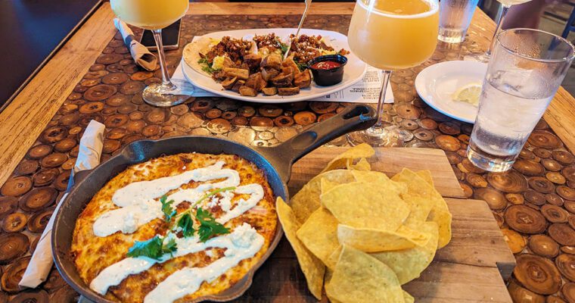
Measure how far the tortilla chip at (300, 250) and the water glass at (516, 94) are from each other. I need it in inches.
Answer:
Around 10.2 inches.
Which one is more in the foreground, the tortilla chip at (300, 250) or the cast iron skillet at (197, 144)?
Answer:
That would be the tortilla chip.
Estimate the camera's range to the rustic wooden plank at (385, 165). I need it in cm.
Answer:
Looks like 49.9 centimetres.
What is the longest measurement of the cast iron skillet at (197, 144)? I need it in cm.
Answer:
I'd say 30.7 centimetres.
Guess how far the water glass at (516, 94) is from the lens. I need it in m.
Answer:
About 0.468 metres.
